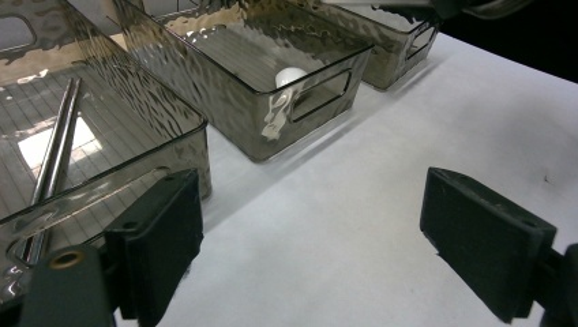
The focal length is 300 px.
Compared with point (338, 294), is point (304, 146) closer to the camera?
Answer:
nope
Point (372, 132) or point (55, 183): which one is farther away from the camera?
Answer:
Point (372, 132).
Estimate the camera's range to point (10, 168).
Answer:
About 23.5 centimetres.
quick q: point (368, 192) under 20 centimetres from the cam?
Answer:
nope
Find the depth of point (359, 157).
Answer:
Roughly 29.2 centimetres from the viewpoint.
